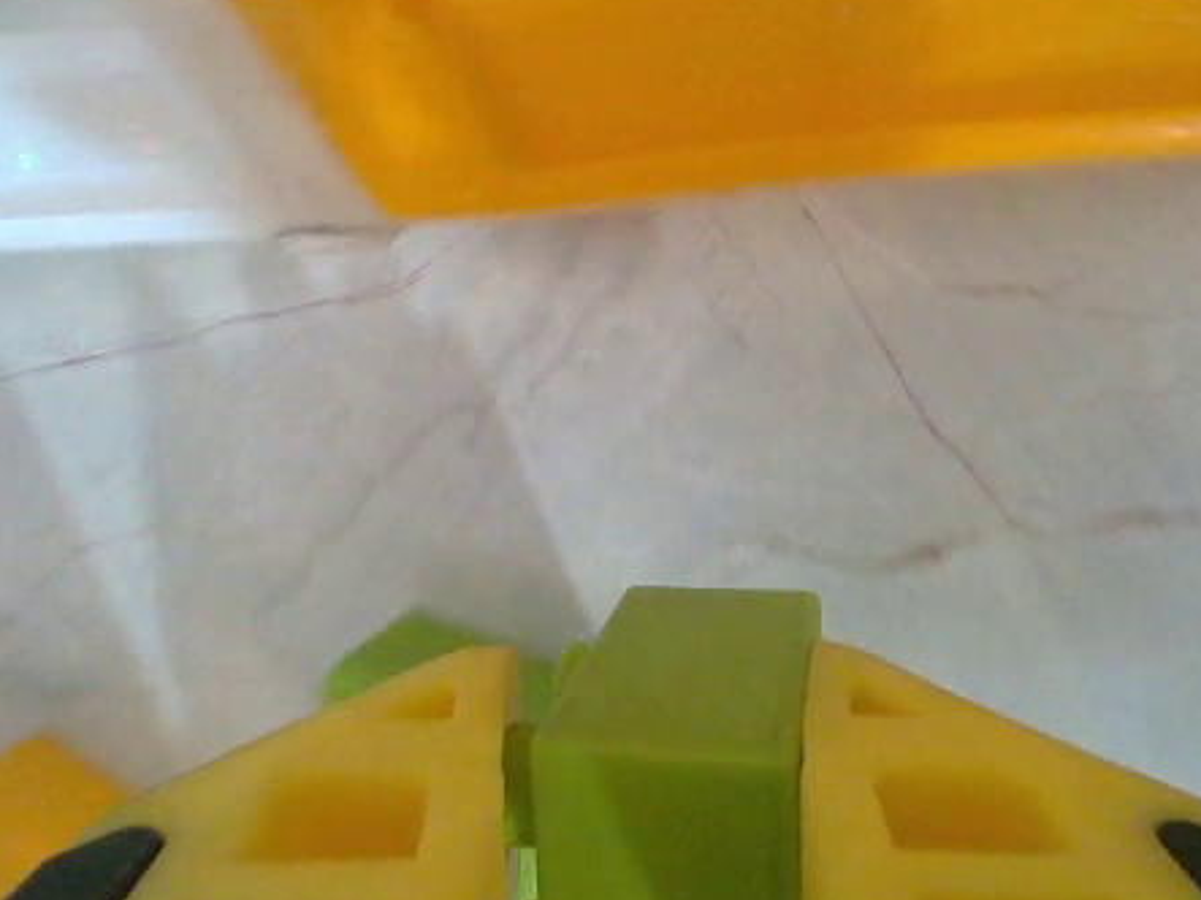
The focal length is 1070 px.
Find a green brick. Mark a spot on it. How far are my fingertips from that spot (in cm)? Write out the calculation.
Where the fingertips would meet: pixel (652, 711), depth ≈ 9.3 cm
Green brick: pixel (670, 754), depth ≈ 6.9 cm
Forward = object depth − fingertip depth = 6.9 − 9.3 = -2.4 cm
Right of the fingertips ≈ 0.1 cm
Down from the fingertips ≈ -0.6 cm
Straight-line distance = √(forward² + right² + down²) = √((-2.4)² + 0.1² + (-0.6)²) = 2.5 cm
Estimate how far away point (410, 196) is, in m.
0.098
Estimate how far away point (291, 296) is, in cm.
14.8
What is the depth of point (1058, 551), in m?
0.119
